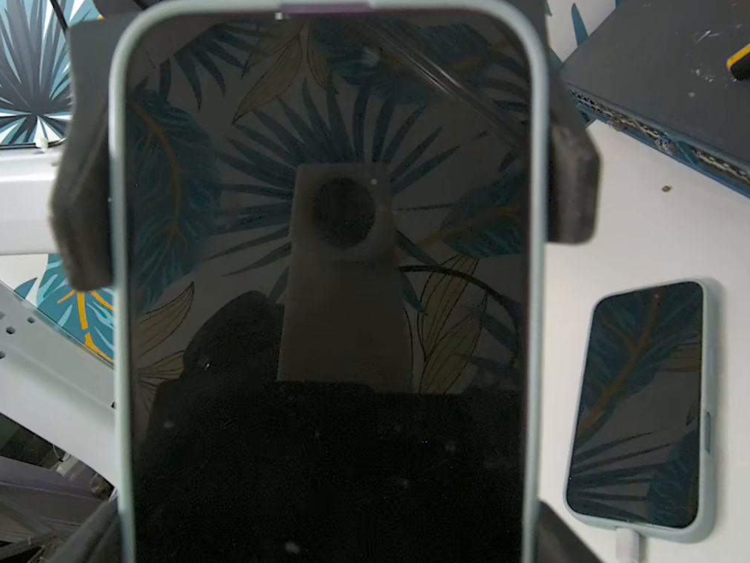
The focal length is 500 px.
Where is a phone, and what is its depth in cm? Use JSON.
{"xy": [639, 459], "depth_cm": 27.9}
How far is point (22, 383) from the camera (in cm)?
34.1
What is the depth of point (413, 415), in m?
0.084
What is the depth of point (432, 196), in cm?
8.2
